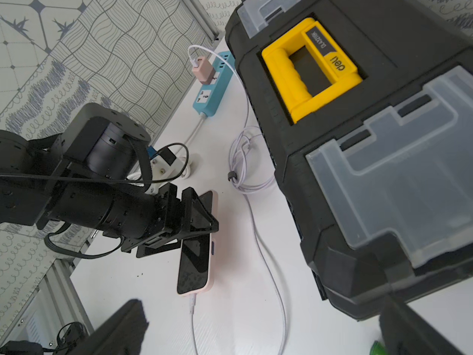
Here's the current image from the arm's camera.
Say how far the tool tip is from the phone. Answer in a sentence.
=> From the end effector fingertips to the phone it is 0.309 metres.
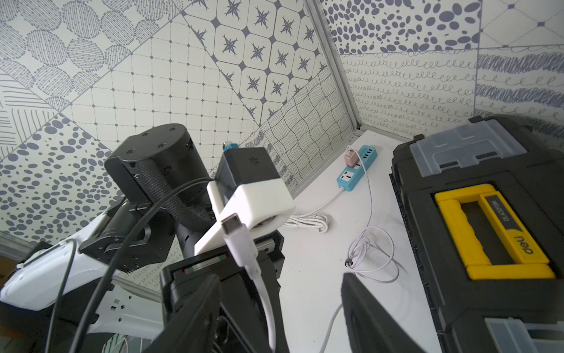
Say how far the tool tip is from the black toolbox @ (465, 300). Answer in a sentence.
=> From the end effector fingertips to the black toolbox it is 0.269 metres.
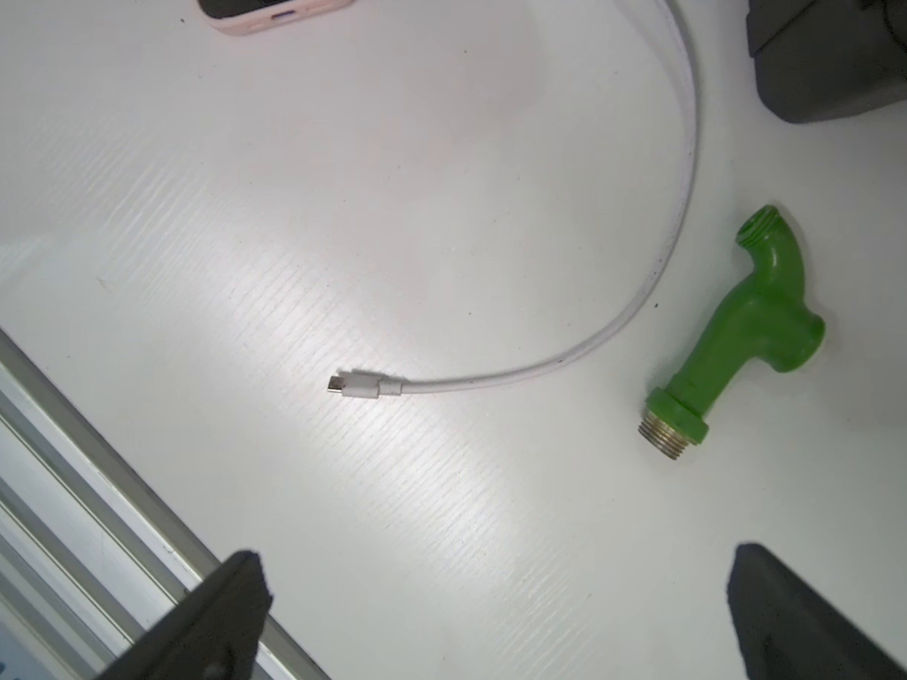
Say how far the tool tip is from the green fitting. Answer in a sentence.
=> From the end effector fingertips to the green fitting it is 0.163 metres.
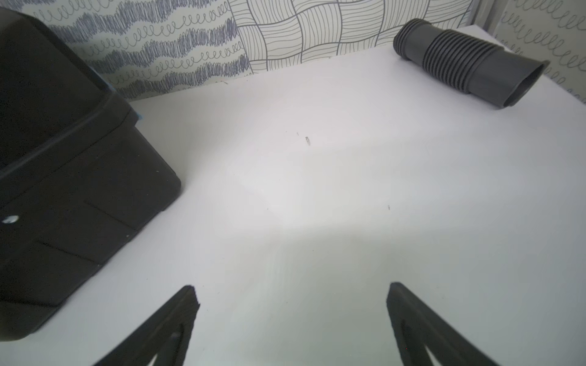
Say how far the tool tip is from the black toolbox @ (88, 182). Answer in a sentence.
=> From the end effector fingertips to the black toolbox it is 0.184 metres.
